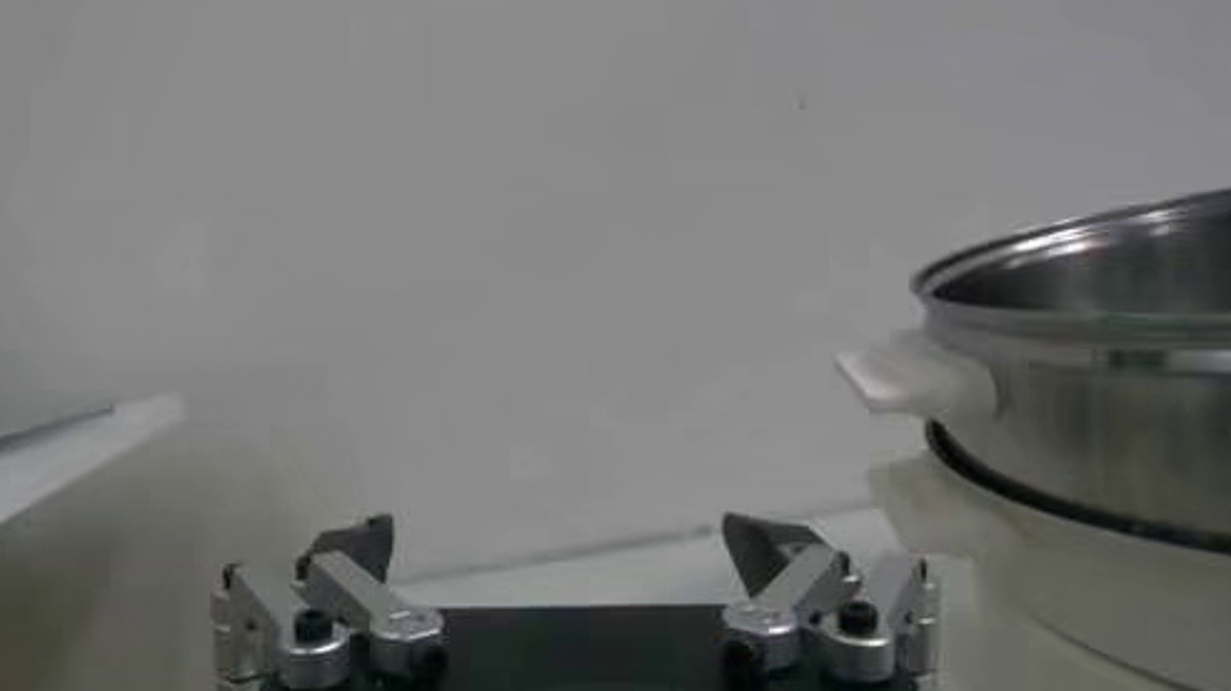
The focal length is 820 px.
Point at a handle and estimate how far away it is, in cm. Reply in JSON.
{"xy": [912, 377], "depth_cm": 32.5}
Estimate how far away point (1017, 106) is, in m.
0.60
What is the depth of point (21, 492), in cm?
44.6
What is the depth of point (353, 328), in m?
0.69
